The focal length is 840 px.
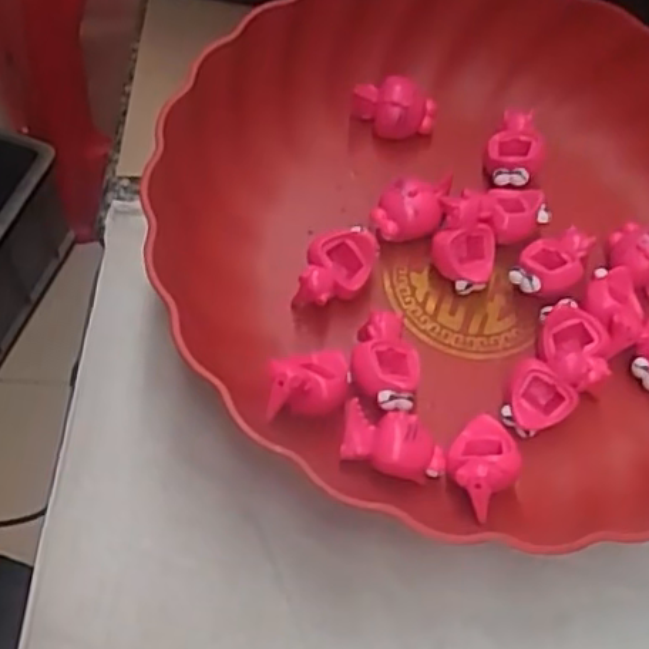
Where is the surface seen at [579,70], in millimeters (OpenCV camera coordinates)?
(112, -111, 367)

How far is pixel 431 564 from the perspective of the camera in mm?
279

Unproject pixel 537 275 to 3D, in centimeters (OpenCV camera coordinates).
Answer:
(8.2, -1.9, 32.1)

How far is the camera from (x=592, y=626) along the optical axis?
0.271m

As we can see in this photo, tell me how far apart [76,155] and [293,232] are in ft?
3.046

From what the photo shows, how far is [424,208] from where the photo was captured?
33.3cm

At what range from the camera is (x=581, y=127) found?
0.376 metres

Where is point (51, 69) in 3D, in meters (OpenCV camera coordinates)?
(-0.354, -0.332, 1.131)

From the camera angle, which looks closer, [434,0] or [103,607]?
[103,607]

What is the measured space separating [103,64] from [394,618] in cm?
147.6

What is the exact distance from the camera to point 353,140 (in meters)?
0.370

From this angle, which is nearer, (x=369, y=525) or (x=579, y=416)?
(x=369, y=525)

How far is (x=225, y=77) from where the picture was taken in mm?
330

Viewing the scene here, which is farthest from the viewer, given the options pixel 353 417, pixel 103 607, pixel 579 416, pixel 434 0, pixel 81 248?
pixel 81 248

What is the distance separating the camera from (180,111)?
0.308m

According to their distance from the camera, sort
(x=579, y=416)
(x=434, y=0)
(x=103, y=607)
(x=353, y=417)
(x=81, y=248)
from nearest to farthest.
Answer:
(x=103, y=607) → (x=353, y=417) → (x=579, y=416) → (x=434, y=0) → (x=81, y=248)

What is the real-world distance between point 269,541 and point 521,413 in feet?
0.329

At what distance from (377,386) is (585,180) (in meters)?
0.158

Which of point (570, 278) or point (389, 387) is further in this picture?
point (570, 278)

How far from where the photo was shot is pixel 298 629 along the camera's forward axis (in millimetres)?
261

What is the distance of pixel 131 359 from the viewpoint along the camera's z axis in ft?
1.007

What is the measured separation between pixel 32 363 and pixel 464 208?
93.3 centimetres

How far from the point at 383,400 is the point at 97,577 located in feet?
0.357
